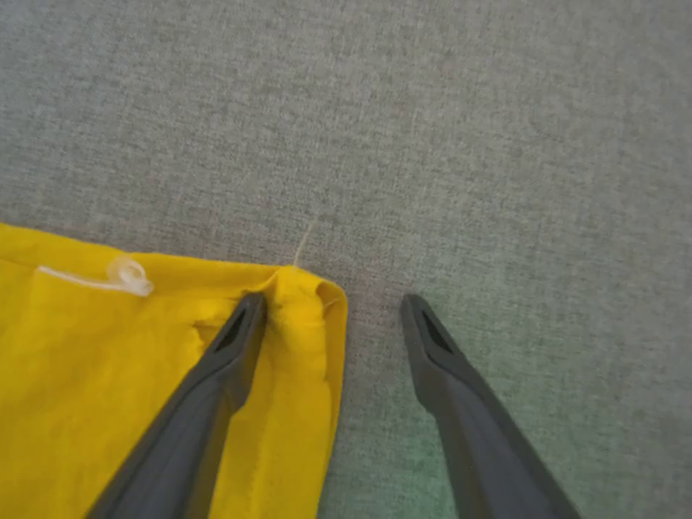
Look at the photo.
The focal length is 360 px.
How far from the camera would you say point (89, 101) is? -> Roughly 10.4 cm from the viewpoint.
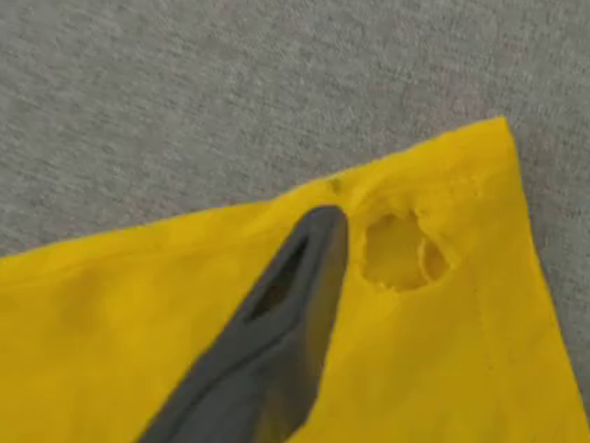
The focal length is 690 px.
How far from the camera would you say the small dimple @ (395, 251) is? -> Roughly 16.6 cm from the viewpoint.
